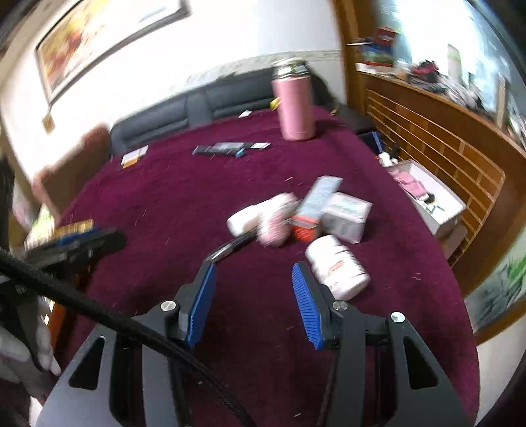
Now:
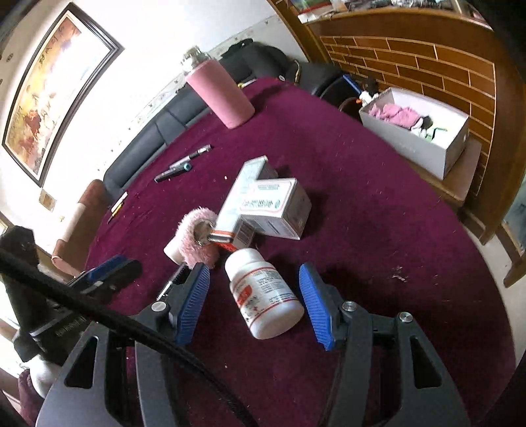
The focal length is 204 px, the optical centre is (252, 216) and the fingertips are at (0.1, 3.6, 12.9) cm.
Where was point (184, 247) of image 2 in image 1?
[271, 219]
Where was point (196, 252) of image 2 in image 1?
[278, 227]
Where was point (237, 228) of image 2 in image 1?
[319, 220]
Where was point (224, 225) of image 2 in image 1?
[308, 214]
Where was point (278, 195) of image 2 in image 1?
[359, 209]
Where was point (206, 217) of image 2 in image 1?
[294, 204]
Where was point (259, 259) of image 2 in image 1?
[343, 245]
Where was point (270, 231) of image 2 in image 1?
[337, 230]
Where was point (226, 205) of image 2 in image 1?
[307, 200]
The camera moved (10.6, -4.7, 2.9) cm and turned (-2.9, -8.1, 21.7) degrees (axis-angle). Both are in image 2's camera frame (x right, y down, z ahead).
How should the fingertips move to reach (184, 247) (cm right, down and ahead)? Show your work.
Same point in image 1: (271, 219)
Lens distortion: small
With the camera's turn undone = (271, 219) rotated by (2.9, 8.1, -21.7) degrees = (298, 196)
Disparity in x = 298 - 184 = 114 px
Pixels from centre = 298 - 252 = 46 px
Depth = (focal length · move right - pixels from centre · move ahead) / disparity = (204 · 10.6 - 46 · 2.9) / 114 = (2162.4 - 133.4) / 114 = 2029 / 114 = 17.8 cm
Right of the camera ≈ -6.2 cm
Down from the camera ≈ 2.8 cm
From the fingertips = (right, down, depth) - fingertips = (-6.2, 2.8, 17.8) - (0.1, 3.6, 12.9) = (-6.3, -0.8, 4.9) cm
If I closed now, would that point be between the fingertips? no
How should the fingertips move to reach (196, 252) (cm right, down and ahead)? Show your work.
Same point in image 1: (278, 227)
Lens distortion: small
With the camera's turn undone = (278, 227) rotated by (2.9, 8.1, -21.7) degrees = (308, 201)
Disparity in x = 308 - 196 = 112 px
Pixels from centre = 308 - 252 = 56 px
Depth = (focal length · move right - pixels from centre · move ahead) / disparity = (204 · 10.6 - 56 · 2.9) / 112 = (2162.4 - 162.4) / 112 = 2000 / 112 = 17.9 cm
Right of the camera ≈ -5.1 cm
Down from the camera ≈ 3.3 cm
From the fingertips = (right, down, depth) - fingertips = (-5.1, 3.3, 17.9) - (0.1, 3.6, 12.9) = (-5.2, -0.3, 5.0) cm
If I closed now, would that point be between the fingertips? no
